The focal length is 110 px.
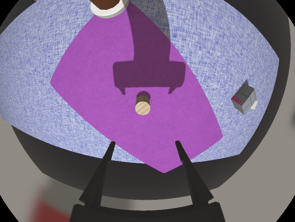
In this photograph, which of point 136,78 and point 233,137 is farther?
point 233,137

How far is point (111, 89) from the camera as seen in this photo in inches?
9.79

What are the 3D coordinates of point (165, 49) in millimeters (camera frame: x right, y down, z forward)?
(40, -139, 209)

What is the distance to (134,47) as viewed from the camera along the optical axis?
8.08 inches

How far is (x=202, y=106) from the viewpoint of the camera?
282mm

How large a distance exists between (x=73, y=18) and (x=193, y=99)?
15.56 inches

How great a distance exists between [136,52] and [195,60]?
144 millimetres

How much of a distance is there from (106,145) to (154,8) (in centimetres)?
42.7

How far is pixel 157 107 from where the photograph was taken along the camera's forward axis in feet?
0.907

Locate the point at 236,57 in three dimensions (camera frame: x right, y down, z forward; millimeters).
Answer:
(269, -162, 210)

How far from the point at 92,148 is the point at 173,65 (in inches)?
15.31

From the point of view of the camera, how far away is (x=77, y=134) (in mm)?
314

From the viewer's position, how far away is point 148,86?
0.816ft

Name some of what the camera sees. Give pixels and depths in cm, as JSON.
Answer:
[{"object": "cylinder", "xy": [142, 105], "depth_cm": 23.0}, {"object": "box", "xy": [244, 98], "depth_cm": 22.5}]

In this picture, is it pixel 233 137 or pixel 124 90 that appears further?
pixel 233 137

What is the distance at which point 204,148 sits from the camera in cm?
37.5

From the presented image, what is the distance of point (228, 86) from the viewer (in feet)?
0.832

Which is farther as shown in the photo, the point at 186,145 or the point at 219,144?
the point at 219,144
